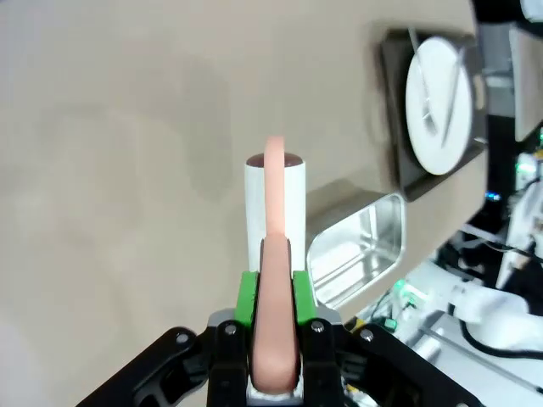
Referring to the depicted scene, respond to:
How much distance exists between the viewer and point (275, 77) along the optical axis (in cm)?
34.4

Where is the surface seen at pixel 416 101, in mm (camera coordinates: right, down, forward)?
(242, -178, 454)

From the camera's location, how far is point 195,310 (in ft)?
1.192

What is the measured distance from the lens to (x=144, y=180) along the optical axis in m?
0.297

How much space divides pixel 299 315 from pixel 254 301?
2.2 cm

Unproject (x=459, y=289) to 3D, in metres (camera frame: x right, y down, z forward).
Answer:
(0.523, 0.226, 0.725)

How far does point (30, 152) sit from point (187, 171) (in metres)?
0.169

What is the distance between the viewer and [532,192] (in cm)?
152.2

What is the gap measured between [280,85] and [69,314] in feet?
1.191

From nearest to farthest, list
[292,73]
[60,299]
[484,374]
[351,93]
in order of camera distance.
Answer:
[60,299]
[292,73]
[351,93]
[484,374]

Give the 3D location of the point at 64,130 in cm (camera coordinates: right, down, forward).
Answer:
(-19.7, -7.5, 24.2)

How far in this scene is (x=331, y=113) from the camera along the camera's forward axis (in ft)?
1.308

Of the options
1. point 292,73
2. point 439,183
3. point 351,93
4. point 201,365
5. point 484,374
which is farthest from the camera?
point 484,374

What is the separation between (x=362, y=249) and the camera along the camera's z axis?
1.618 ft

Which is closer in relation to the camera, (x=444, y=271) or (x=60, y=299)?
(x=60, y=299)

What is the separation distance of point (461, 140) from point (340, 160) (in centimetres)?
35.0

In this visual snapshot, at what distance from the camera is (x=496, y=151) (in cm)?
141.2

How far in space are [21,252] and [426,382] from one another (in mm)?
346

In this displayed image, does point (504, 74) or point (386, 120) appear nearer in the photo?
point (386, 120)

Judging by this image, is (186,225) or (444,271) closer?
(186,225)

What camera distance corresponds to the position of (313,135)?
1.285 feet

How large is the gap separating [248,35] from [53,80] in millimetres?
215

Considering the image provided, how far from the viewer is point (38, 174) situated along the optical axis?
0.779 ft
